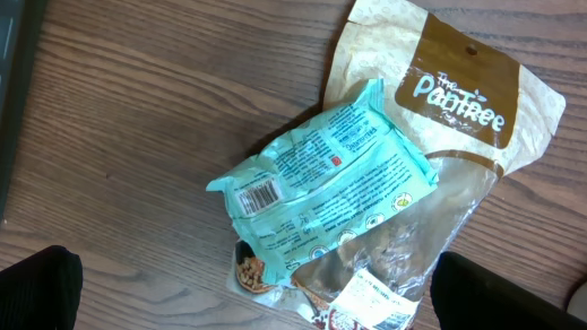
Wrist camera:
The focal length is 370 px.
Query: For the gripper to distance itself from the teal packet located at (339, 173), does it need to move left or right?
Result: left
Query: Is the Pantree pouch located at (475, 111) to the right of the teal packet located at (339, 173) or to the left of it, in the image?
Result: right
Query: Measured from the Pantree pouch located at (475, 111), is the teal packet located at (339, 173) up or down in the camera frame?
Result: down
